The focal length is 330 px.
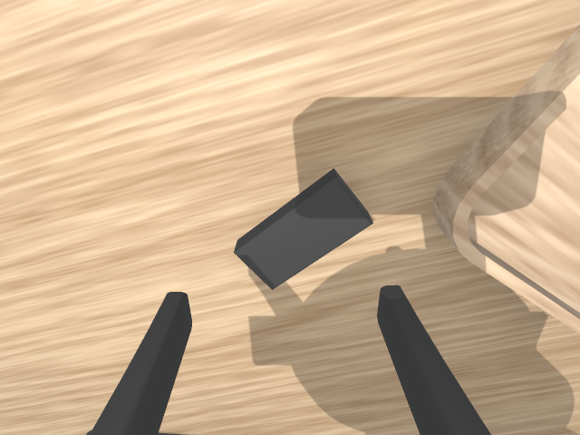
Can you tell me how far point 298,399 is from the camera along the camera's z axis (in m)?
0.194

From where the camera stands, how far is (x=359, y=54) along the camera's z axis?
115 mm

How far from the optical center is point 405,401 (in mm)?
194

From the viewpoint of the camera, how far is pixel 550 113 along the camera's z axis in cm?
10.5

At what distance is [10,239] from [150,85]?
0.326ft

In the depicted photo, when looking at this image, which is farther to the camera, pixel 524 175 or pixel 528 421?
pixel 528 421

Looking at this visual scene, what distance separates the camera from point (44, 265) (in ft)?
0.509

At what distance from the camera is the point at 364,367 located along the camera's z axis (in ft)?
0.598

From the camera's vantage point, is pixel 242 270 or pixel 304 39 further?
pixel 242 270

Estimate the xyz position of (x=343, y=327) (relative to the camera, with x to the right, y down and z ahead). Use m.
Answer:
(0.027, 0.056, 0.170)

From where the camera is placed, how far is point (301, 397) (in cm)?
19.4

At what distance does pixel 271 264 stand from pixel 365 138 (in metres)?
0.063

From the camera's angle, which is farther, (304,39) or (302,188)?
(302,188)

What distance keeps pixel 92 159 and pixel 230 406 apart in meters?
0.157

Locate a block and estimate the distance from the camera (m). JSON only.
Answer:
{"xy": [303, 230], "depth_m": 0.131}

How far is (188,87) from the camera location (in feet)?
0.396

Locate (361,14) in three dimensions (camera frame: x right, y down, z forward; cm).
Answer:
(2.4, -6.7, 11.0)

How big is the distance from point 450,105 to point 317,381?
15.5 cm
